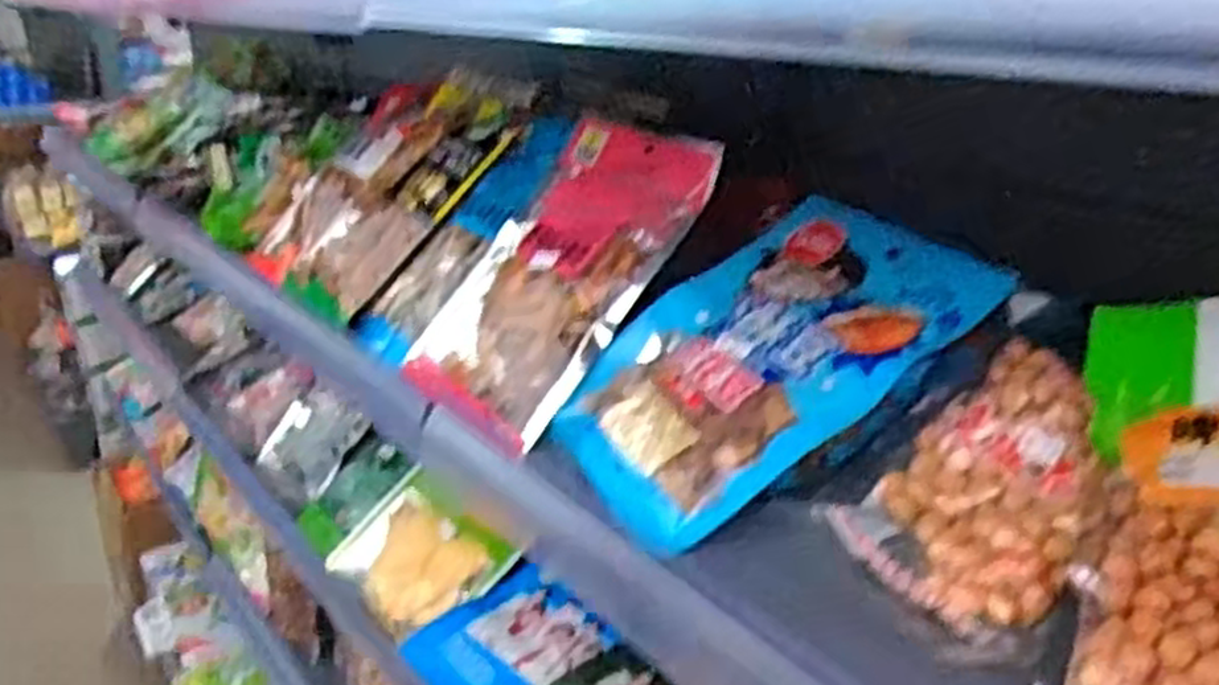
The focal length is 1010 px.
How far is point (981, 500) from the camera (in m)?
0.46
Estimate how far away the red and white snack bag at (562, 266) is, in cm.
65.6
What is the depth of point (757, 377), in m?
0.56
